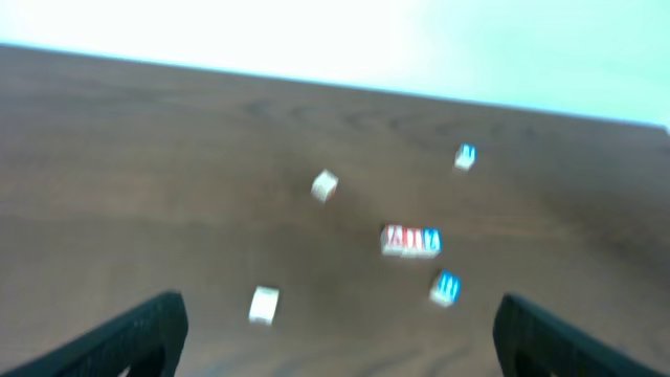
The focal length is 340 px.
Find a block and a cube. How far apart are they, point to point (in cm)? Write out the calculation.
Block: pixel (325, 184), depth ≈ 56.1 cm
Cube: pixel (445, 289), depth ≈ 50.2 cm
Difference across the image ≈ 23.8 cm
Depth difference = 56.1 − 50.2 = 5.9 cm
Distance = √(difference across the image² + depth difference²) = √(23.8² + 5.9²) = 24.5 cm
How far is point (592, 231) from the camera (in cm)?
65.2
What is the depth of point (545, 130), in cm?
79.7
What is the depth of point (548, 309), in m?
0.547
